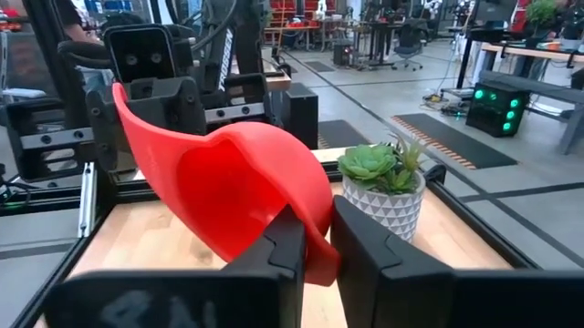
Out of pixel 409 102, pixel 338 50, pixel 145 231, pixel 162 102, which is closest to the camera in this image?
pixel 162 102

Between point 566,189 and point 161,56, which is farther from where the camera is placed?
point 566,189

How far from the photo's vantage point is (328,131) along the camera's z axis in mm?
3305

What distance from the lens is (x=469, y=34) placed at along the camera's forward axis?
11.835 ft

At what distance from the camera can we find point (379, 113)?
3.827 m

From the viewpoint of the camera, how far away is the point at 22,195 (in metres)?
0.659

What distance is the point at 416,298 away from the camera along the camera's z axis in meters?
0.049

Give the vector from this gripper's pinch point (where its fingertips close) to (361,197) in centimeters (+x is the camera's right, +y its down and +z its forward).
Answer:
(9.6, 3.3, 35.0)

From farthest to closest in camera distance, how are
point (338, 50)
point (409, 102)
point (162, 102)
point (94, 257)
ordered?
1. point (338, 50)
2. point (409, 102)
3. point (94, 257)
4. point (162, 102)

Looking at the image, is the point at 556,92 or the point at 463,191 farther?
the point at 556,92

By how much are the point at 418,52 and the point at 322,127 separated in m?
3.622

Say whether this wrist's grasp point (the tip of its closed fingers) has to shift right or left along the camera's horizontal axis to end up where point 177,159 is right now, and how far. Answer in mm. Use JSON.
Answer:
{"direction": "left", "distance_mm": 54}

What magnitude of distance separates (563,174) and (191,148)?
10.440 ft

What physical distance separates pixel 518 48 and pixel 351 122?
1756 millimetres

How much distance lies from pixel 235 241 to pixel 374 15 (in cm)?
610.1

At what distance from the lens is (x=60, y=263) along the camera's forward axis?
49.9 centimetres

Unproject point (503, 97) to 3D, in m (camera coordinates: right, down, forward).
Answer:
(2.182, -0.698, 3.047)

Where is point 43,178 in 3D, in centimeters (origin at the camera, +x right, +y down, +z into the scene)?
(-18.6, 1.0, 21.8)

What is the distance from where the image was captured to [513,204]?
2.043 meters

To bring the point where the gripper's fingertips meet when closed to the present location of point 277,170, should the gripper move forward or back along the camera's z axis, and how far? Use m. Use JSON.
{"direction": "back", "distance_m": 0.018}

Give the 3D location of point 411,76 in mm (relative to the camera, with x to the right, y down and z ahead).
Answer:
(2138, -1586, 5308)

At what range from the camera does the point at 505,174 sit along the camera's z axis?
2.416m

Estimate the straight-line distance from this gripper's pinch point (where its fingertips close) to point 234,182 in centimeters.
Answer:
3.8

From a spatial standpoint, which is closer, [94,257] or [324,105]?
[94,257]

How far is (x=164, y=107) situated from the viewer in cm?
19.0

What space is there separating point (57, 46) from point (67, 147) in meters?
0.437

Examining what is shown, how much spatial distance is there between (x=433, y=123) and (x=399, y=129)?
1.707ft
